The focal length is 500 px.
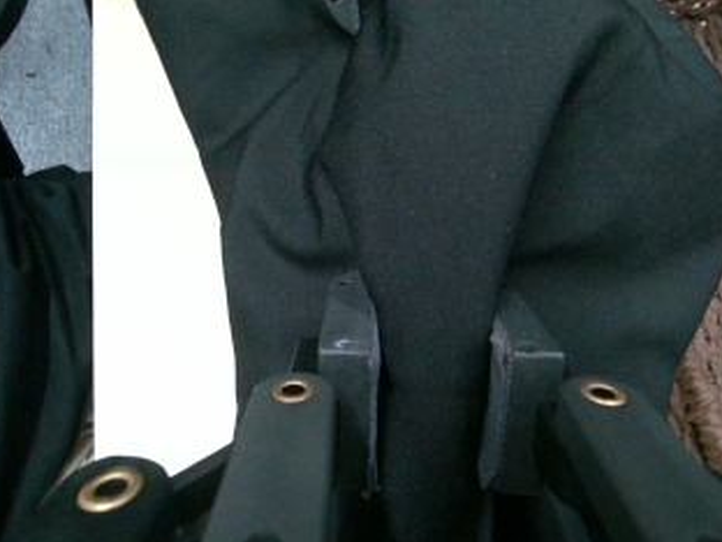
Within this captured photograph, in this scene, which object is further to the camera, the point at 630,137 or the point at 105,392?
the point at 105,392

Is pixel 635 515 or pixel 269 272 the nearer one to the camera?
pixel 635 515

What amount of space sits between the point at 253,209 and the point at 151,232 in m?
0.204

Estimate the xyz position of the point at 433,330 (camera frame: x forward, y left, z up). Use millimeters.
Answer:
(79, -11, -9)

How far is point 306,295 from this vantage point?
0.401 ft

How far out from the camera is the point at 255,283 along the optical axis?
0.414ft

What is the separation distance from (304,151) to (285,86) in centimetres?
2.7

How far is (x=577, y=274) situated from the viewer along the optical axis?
99 millimetres

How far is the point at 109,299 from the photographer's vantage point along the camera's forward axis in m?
0.287

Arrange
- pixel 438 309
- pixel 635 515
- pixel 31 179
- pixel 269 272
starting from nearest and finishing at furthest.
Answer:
pixel 635 515 < pixel 438 309 < pixel 269 272 < pixel 31 179

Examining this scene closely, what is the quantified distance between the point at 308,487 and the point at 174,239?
27.7 centimetres

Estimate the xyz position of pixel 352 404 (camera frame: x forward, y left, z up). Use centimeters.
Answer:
(7.4, 0.1, -2.0)

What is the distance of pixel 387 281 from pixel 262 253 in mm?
52

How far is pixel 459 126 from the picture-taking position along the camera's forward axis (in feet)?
0.264

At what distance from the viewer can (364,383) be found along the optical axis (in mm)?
74

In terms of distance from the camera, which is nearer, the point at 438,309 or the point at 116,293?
the point at 438,309

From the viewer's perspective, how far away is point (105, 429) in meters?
0.262

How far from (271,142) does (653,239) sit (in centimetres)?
9.8

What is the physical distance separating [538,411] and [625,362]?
0.157 feet

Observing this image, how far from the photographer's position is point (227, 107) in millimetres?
159

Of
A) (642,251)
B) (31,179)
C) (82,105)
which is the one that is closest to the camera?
(642,251)

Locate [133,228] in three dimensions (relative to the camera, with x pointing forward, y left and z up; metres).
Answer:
(0.305, 0.137, 0.026)

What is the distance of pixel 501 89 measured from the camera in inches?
3.15
